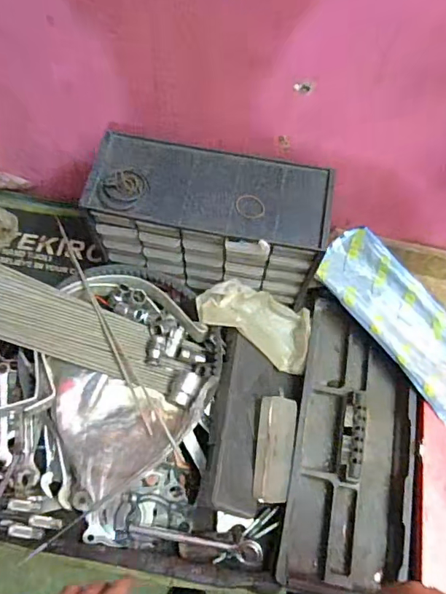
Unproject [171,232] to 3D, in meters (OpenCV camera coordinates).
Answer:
(-0.064, -0.080, 0.576)

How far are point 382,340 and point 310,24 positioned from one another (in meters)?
0.405

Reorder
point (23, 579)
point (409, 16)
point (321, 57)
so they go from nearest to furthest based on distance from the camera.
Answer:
point (409, 16) → point (321, 57) → point (23, 579)

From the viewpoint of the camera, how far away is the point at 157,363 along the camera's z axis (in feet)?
2.037

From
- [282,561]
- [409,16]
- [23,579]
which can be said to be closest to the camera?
[409,16]

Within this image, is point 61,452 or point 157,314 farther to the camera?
point 157,314

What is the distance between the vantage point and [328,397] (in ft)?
2.197

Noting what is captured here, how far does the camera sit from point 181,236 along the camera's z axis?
0.584 meters

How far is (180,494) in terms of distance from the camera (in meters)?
0.602

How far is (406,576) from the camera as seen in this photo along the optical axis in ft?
1.859

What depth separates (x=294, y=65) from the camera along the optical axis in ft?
1.657

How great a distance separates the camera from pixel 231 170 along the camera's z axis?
58.2 cm

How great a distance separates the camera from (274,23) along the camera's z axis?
475 millimetres

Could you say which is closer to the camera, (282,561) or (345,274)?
(282,561)

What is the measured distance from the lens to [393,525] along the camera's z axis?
602 mm

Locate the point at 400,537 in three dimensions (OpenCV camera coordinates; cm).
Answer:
(22.6, 30.7, 59.2)

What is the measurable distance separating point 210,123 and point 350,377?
411mm

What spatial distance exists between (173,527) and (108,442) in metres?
0.143

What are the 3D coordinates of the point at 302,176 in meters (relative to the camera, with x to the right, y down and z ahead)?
(0.099, -0.151, 0.580)

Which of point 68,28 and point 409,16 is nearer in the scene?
point 409,16

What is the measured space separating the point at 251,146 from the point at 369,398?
396mm

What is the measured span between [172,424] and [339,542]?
264 mm

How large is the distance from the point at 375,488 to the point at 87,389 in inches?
16.18
